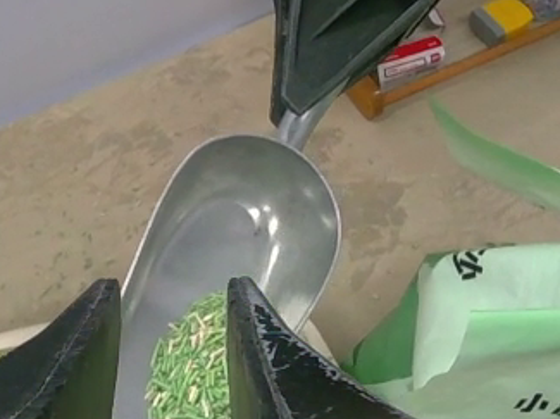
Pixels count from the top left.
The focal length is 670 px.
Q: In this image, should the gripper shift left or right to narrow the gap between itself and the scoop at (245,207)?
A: right
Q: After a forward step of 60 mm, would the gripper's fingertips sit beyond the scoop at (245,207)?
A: nope
